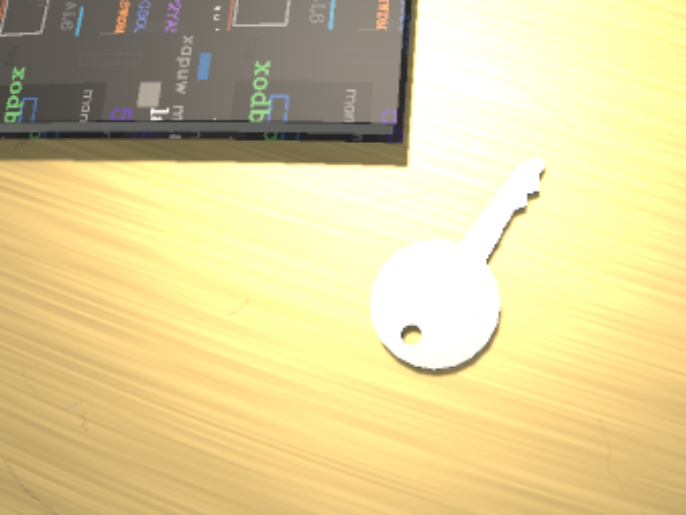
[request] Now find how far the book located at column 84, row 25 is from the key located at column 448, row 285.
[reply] About 9.6 cm, straight-line.
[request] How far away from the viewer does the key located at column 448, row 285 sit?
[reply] Its depth is about 16.9 cm.
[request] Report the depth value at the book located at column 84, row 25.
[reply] I'd say 18.1 cm.
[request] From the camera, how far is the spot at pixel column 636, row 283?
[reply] 16.6 cm or so.
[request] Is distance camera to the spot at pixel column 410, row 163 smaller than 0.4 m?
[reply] Yes
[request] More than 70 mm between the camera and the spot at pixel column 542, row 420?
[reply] Yes
